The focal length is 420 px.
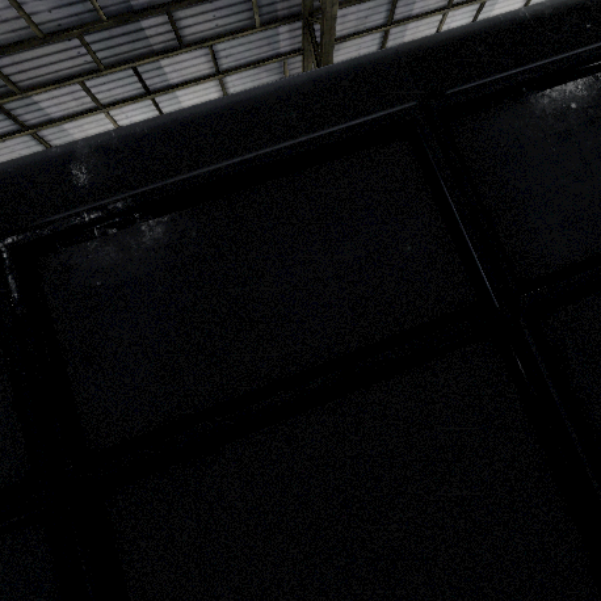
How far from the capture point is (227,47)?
7.84 meters

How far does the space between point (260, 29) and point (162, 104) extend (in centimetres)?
268

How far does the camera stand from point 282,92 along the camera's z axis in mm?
1946

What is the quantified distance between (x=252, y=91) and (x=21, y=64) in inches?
280

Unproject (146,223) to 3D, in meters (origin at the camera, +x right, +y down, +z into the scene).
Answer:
(-0.69, -0.36, 1.94)

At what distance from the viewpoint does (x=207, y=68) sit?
324 inches

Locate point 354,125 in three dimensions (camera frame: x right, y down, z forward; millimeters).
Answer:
(265, -848, 1932)

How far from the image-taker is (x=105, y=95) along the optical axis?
810 cm

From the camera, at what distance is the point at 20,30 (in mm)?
6306

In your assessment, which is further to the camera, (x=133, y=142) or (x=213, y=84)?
(x=213, y=84)

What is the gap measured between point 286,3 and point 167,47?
7.50ft

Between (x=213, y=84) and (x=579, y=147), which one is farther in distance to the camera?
(x=213, y=84)

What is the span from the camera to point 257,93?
1947 mm

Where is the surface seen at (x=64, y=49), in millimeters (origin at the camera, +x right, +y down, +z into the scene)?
(-3773, -4108, 6837)

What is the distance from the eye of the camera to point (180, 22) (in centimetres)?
698

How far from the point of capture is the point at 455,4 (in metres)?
8.54

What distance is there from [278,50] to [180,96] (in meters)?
2.28

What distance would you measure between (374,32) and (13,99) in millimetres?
7004

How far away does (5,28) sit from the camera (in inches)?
244

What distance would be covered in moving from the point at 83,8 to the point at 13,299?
21.4ft
